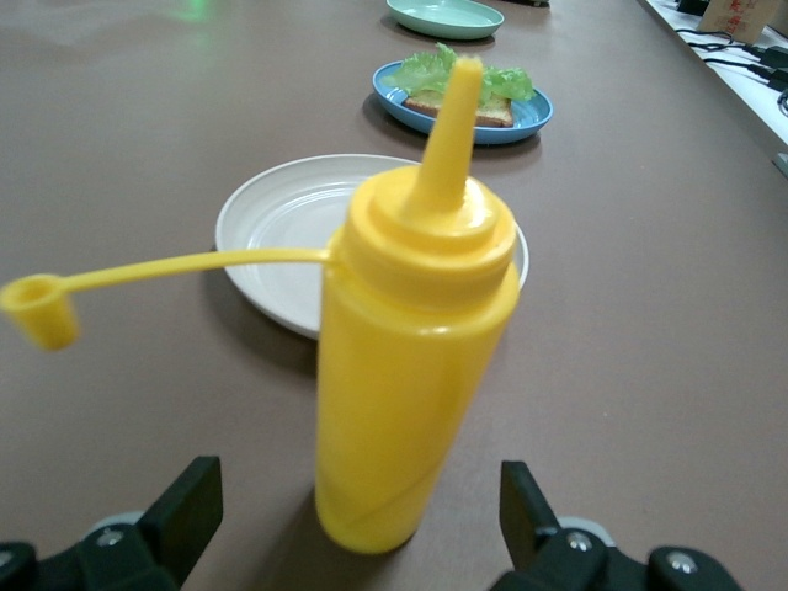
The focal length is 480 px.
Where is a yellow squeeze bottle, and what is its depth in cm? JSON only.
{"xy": [422, 289], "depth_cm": 9.4}
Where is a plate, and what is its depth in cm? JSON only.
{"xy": [293, 203], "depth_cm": 34.6}
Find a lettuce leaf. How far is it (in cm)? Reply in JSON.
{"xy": [425, 70], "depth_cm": 50.6}
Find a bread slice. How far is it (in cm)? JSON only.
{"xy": [496, 113], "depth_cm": 48.9}
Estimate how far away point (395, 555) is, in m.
0.192
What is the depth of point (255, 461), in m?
0.213
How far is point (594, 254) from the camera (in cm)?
36.5
